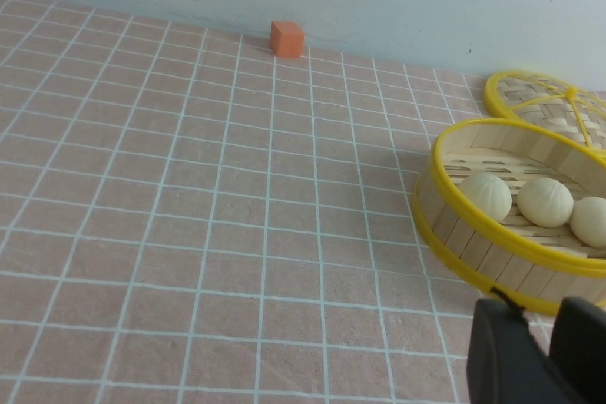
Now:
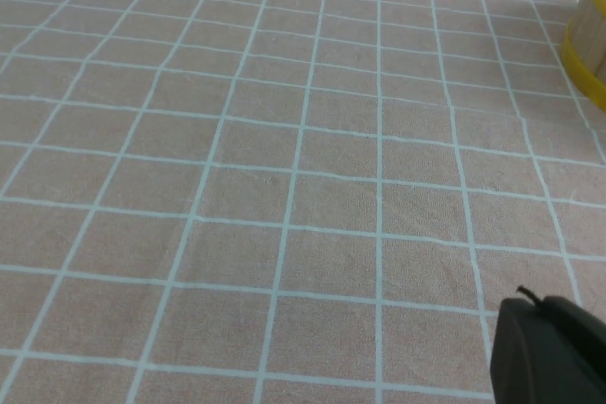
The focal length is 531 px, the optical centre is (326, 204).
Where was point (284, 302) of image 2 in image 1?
out of view
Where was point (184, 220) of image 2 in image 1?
[97, 386]
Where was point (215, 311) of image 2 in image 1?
out of view
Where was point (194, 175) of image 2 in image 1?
[105, 342]
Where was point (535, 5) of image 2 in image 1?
[396, 153]
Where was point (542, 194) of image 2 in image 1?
[382, 346]
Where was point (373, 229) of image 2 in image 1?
[252, 387]
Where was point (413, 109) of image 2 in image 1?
[291, 265]
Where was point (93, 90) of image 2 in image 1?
[17, 258]
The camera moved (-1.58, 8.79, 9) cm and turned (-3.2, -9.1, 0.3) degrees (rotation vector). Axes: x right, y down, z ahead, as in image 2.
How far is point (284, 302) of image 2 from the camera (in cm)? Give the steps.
In image 1: out of view, so can't triangulate
Depth by eye ~ 23.5 cm
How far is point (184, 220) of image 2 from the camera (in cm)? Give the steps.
In image 1: (97, 386)
Lens distortion: small
With the camera's turn undone = (97, 386) rotated by (3.2, 9.1, -0.3) degrees = (195, 346)
Shift in y = 346 - 220 = 126 px
Pixels from centre = 346 - 204 = 142 px
Depth = (focal length * move down - pixels from centre * move ahead) / shift = (531 * 8.79 - 142 * 9) / 126 = (4667.49 - 1278) / 126 = 3389.49 / 126 = 26.9 cm
